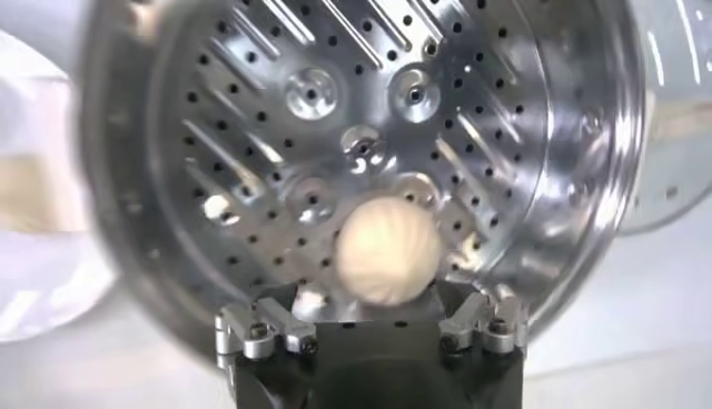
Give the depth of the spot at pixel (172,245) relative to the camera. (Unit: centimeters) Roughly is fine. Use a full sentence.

The spot at pixel (172,245) lies at roughly 24 cm from the camera.

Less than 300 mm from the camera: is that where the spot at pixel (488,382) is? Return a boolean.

true

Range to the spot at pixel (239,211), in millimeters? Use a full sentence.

Relative to the camera, the spot at pixel (239,211) sits at a depth of 256 mm.

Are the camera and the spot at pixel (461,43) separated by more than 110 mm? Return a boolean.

true

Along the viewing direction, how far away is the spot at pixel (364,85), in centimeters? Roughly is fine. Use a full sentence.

The range from the camera to the spot at pixel (364,85) is 25 cm.

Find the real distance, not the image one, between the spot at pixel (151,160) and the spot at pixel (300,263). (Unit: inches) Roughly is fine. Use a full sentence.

The real-world distance between the spot at pixel (151,160) and the spot at pixel (300,263) is approximately 5 in.

